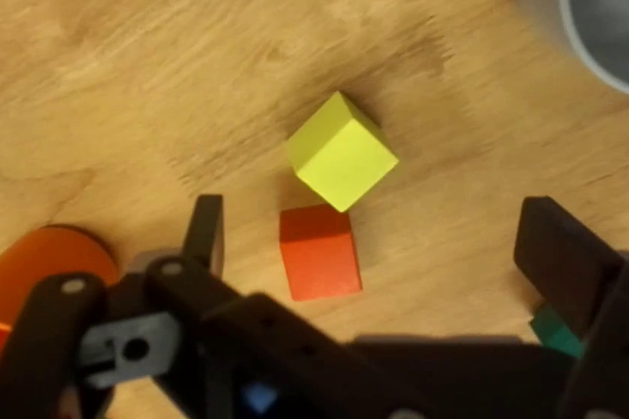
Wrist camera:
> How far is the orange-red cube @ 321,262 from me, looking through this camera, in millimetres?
245 millimetres.
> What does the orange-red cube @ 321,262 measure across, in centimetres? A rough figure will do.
3 centimetres.
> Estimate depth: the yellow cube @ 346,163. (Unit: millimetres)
222 millimetres.
